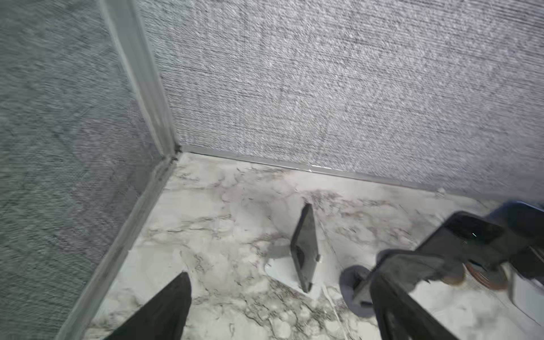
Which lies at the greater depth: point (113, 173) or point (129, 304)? Point (113, 173)
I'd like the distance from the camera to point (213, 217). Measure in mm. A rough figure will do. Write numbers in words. Four hundred eleven millimetres
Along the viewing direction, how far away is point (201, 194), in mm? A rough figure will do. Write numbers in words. Four hundred thirty-nine millimetres
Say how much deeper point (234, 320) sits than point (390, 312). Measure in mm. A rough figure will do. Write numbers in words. Two hundred thirty-four millimetres
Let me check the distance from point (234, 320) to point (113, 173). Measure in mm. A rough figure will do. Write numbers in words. Three hundred fifty-one millimetres
